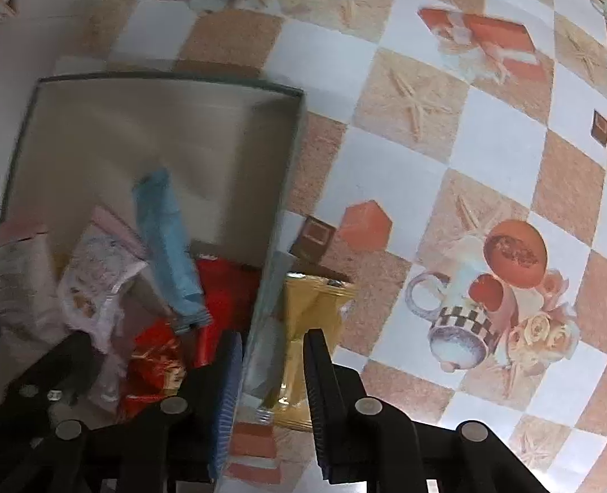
### Who is nearer to the camera, point x=356, y=82 or point x=315, y=348? Reply in plain English.
Point x=315, y=348, it seems.

### Which is closer to the camera if you compare point x=82, y=416 and point x=161, y=74? Reply in plain English.
Point x=161, y=74 is in front.

### From the viewpoint of this shot, is point x=52, y=174 under 50 cm away?
yes

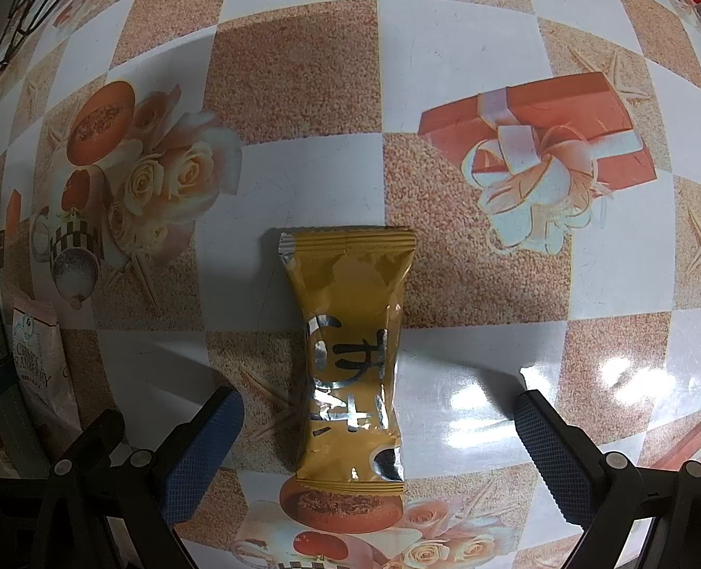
### From the viewpoint of this shot, is point x=319, y=421 under 20 cm away?
yes

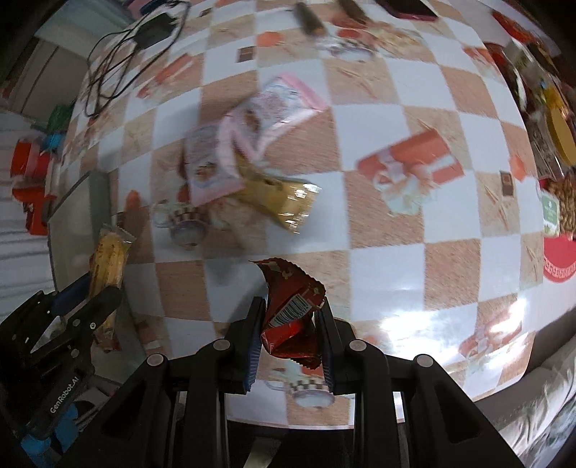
### From the viewpoint of this shot, is point x=260, y=72 under 8.7 cm away?
no

